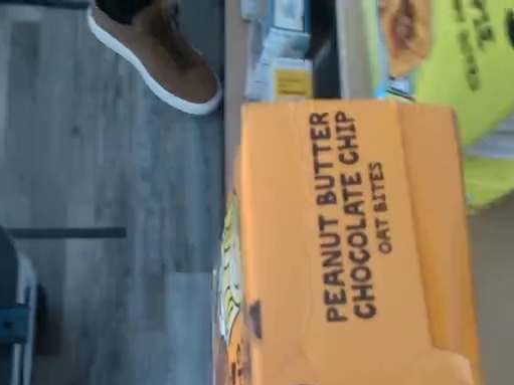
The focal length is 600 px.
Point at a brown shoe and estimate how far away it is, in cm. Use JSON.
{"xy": [173, 69], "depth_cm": 108.6}
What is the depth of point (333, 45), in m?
0.373
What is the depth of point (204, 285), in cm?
105.1
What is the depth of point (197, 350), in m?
1.020
